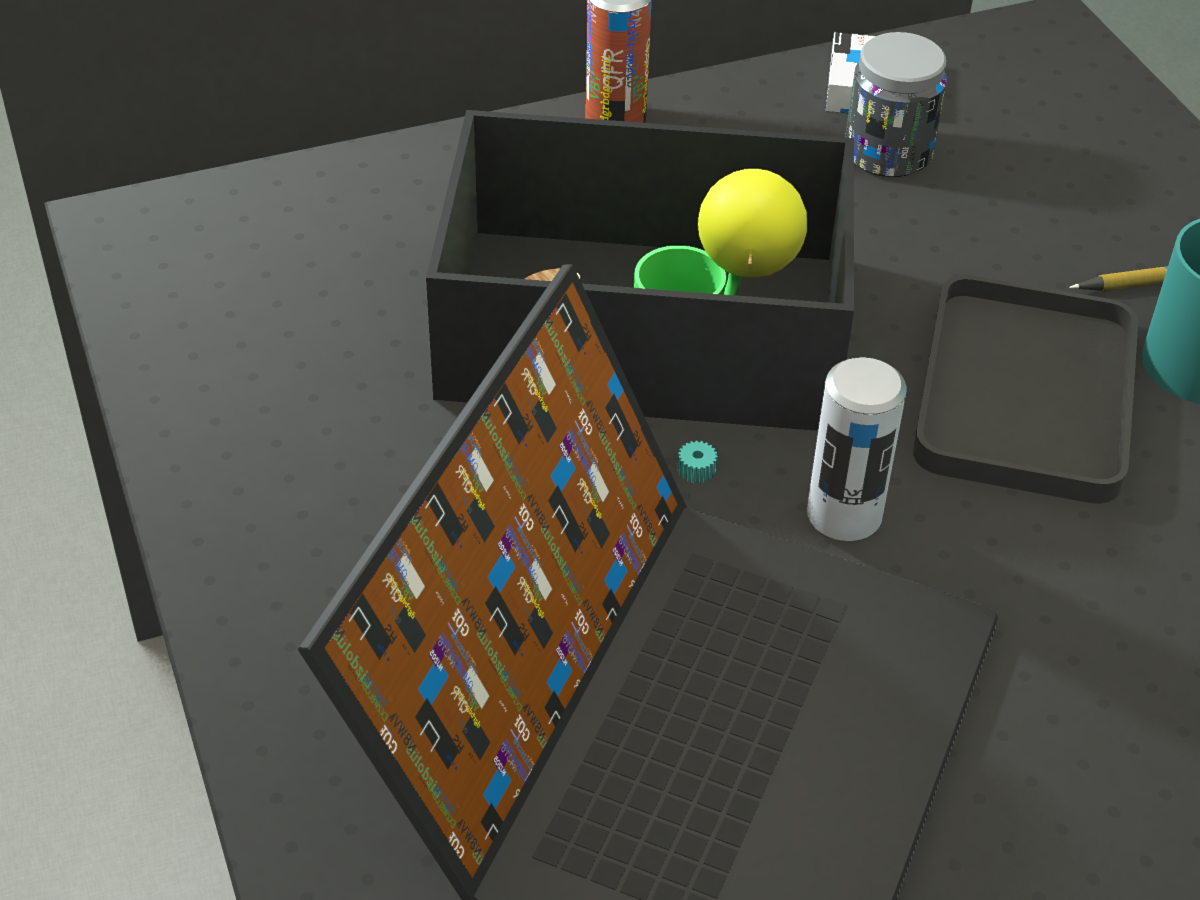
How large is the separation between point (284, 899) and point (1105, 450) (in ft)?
2.210

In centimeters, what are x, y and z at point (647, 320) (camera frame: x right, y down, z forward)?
(3.4, -9.2, 134.2)

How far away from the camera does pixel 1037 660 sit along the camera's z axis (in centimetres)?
125.9

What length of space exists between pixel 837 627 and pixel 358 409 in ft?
1.305

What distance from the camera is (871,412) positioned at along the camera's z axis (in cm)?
123.3

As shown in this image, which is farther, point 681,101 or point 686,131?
point 681,101

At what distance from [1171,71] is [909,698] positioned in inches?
86.26

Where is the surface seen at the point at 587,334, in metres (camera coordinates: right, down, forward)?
(-0.008, -0.075, 1.232)

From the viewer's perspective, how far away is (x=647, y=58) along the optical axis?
1.606 meters

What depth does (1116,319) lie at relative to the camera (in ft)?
4.880

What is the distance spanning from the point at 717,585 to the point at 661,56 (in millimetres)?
818

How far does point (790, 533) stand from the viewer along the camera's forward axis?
1333 mm

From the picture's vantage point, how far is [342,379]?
1.432 meters

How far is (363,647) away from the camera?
1.035 m

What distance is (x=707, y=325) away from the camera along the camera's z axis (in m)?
1.340

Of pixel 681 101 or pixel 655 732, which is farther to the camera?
pixel 681 101

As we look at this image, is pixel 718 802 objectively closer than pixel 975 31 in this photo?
Yes
